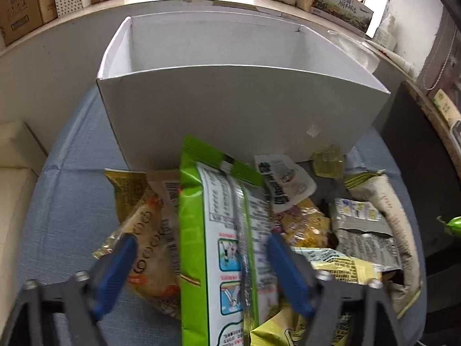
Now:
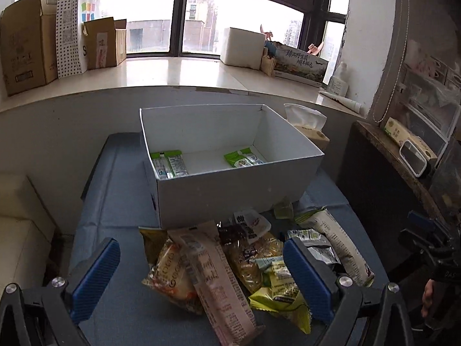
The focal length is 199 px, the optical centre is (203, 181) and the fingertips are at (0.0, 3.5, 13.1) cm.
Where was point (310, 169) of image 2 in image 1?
[367, 110]
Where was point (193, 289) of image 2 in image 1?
[175, 282]
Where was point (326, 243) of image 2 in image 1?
[386, 229]
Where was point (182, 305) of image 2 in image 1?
[155, 303]
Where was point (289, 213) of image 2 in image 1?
[335, 169]
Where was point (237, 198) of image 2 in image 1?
[258, 130]
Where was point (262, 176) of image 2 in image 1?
[300, 97]
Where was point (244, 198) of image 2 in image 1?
[271, 134]
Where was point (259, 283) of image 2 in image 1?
[275, 302]
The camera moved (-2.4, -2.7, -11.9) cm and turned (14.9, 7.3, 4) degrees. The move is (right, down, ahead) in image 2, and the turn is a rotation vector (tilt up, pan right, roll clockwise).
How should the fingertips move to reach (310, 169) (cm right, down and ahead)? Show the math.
Match in image 1: (367, 110)
Lens distortion: too large to triangulate
Depth ≈ 31.0 cm
Right of the camera ≈ 18.6 cm
Down from the camera ≈ -2.2 cm
Offset = (right, down, depth) − fingertips = (18.6, -2.2, 31.0) − (0.0, 3.5, 13.1) = (18.6, -5.7, 17.9) cm
Would the fingertips close on that exact spot? no
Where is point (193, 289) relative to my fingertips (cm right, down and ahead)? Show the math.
Match in image 1: (175, 282)
Lens distortion: noticeable, but triangulation still works here
Without the rotation = (175, 282) rotated by (-14.9, -7.3, -4) degrees = (151, 367)
Disparity in y = 367 − 289 = 78 px
Pixels from centre = 367 − 181 = 186 px
Depth = (focal length × move down − pixels from centre × move ahead) ÷ disparity = (199 × (-2.7) − 186 × (-11.9)) ÷ 78 = (-537.3 − (-2213.4)) ÷ 78 = 1676.1 ÷ 78 = 21.5 cm
Right of the camera ≈ -1.2 cm
Down from the camera ≈ 13.1 cm
Offset = (right, down, depth) − fingertips = (-1.2, 13.1, 21.5) − (0.0, 3.5, 13.1) = (-1.2, 9.6, 8.4) cm
Would the fingertips close on that exact spot? no
